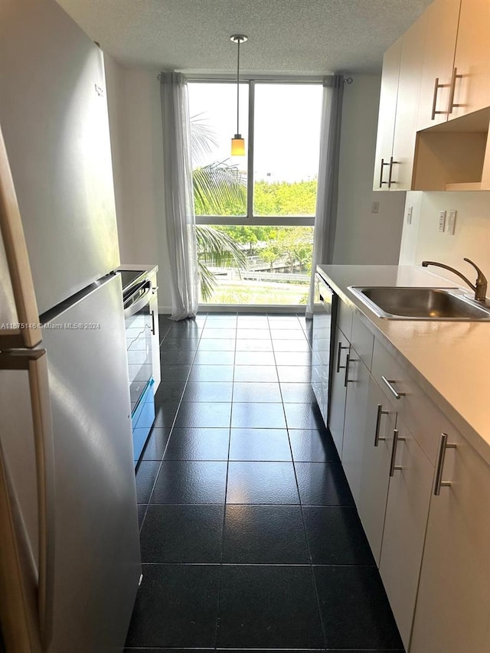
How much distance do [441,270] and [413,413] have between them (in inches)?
63.1

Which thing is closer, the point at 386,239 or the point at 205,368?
the point at 205,368

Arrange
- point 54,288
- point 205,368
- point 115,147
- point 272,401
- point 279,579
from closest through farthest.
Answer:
point 54,288 < point 279,579 < point 272,401 < point 205,368 < point 115,147

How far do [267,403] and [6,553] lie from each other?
2492 millimetres

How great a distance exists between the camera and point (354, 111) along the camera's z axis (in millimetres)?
4918

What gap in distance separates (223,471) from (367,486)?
0.84m

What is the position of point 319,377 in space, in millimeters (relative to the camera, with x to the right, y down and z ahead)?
(464, 319, 2902)

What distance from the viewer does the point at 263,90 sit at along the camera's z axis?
16.4ft

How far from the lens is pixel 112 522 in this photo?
128cm

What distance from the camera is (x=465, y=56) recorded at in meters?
1.70

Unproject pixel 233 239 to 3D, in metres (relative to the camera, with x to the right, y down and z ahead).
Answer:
(-0.13, -1.01, 5.39)

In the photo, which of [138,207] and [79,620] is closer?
[79,620]

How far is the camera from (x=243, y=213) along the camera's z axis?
5.30 metres

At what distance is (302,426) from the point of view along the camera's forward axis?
2840mm

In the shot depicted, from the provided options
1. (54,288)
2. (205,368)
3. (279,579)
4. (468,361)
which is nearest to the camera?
(54,288)

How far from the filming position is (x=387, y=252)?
17.3 feet

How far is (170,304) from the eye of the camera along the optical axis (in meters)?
5.48

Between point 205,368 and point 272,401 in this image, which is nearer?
point 272,401

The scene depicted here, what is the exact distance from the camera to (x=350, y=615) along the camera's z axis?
1566mm

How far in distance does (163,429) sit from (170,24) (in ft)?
9.51

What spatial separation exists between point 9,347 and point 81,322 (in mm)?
365

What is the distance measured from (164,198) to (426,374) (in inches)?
170

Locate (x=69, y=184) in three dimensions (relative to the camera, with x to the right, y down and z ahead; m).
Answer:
(-0.37, -0.30, 0.99)
